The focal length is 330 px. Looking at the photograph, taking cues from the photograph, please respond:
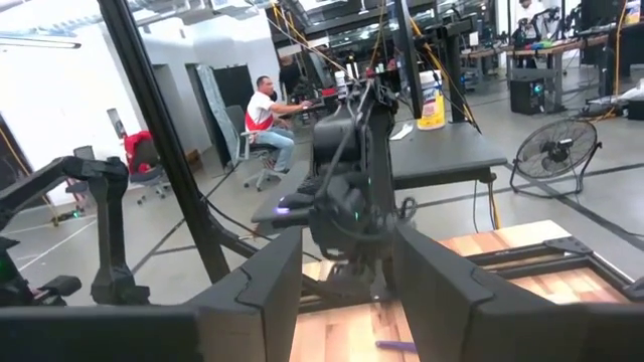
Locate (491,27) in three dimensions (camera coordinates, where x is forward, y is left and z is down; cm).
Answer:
(552.9, -295.9, -267.5)

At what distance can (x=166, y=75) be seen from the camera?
535.5 cm

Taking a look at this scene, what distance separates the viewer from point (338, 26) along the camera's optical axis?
526.0 centimetres

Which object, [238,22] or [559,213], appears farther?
[238,22]

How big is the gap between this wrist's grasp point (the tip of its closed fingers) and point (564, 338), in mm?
70

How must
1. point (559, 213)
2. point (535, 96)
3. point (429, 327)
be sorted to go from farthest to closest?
1. point (535, 96)
2. point (559, 213)
3. point (429, 327)

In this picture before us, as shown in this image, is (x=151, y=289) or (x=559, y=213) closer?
(x=559, y=213)

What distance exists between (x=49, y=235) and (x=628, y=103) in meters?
7.647

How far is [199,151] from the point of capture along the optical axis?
18.920 ft

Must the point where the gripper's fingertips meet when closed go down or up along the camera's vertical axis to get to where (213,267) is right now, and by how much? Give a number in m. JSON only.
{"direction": "down", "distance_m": 0.156}

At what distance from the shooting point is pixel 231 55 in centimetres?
556.0

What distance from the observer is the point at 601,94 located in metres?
4.066

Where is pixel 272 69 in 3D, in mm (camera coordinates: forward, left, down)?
(5646, 815, -1975)

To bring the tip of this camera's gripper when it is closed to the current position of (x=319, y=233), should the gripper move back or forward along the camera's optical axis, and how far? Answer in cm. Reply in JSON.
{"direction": "forward", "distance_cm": 29.0}

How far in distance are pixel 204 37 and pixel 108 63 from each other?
1.541 m

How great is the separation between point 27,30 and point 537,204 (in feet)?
20.502

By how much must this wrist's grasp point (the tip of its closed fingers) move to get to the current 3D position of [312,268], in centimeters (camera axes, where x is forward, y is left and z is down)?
(73.3, 2.8, 20.3)

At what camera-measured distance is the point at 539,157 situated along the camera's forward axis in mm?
2584

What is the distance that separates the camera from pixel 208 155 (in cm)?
584.0

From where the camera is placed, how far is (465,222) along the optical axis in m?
2.473

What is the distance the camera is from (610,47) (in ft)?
12.310

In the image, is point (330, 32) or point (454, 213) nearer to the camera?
point (454, 213)

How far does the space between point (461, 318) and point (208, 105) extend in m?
6.002

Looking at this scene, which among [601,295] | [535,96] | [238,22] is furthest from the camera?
[238,22]

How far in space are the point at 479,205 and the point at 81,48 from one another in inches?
223.35

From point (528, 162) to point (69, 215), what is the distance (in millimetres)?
6084

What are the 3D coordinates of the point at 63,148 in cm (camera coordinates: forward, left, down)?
(483.1, 382.7, -52.8)
